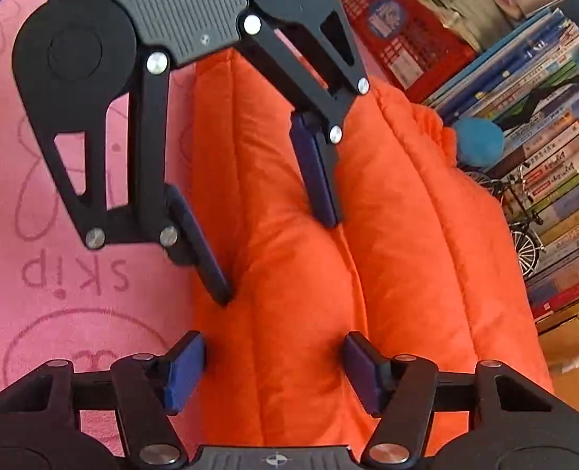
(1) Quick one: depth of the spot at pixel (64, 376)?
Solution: It's 76 mm away.
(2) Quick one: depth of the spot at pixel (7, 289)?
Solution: It's 139 mm away.
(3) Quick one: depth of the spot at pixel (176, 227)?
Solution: It's 138 mm away.
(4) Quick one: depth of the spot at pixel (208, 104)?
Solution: It's 226 mm away.
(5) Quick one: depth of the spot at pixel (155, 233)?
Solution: It's 132 mm away.
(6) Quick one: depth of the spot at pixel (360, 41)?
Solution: It's 616 mm away.
